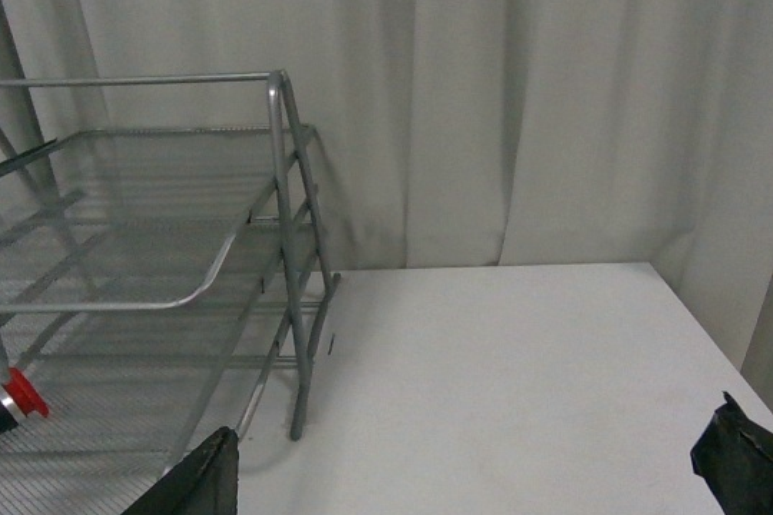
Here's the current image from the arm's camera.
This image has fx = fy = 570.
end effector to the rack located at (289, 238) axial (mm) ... 323
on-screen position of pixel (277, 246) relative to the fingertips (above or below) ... above
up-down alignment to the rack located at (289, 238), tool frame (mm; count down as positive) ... +105
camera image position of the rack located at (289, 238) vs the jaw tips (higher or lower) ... higher
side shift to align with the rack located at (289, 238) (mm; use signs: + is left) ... +95
